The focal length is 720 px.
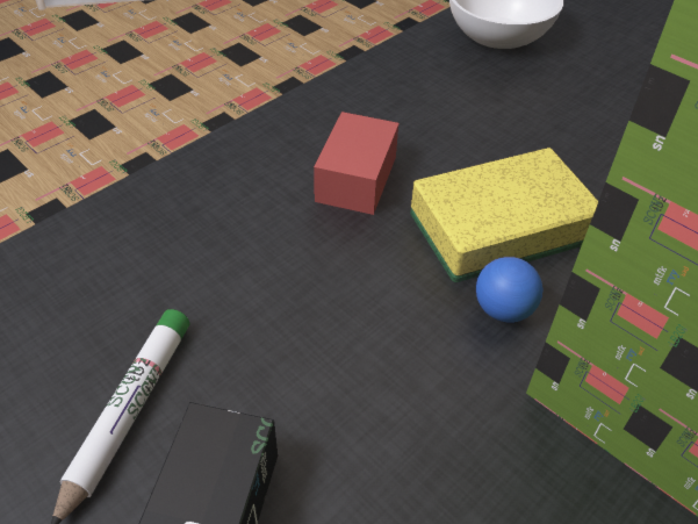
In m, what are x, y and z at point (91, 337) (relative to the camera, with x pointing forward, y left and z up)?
(0.434, 0.156, -0.046)

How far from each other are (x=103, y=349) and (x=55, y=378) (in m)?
0.031

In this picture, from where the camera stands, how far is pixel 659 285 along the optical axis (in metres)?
0.303

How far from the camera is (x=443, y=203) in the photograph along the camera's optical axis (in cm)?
47.2

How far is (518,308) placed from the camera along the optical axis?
0.423 metres

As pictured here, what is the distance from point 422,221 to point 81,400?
243 millimetres

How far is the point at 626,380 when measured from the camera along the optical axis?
0.350 metres

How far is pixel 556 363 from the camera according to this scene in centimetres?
38.0

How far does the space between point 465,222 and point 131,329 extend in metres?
0.219

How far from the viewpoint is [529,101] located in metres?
0.604

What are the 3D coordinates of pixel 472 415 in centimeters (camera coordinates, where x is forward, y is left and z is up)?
(40.5, -6.9, -8.6)

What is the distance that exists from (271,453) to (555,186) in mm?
263

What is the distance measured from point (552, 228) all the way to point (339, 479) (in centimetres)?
21.0

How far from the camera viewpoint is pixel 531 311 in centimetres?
42.9

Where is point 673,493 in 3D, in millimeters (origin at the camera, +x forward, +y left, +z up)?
(372, -166, -118)

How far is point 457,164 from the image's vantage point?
21.57 inches

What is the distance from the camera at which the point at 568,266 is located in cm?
48.0
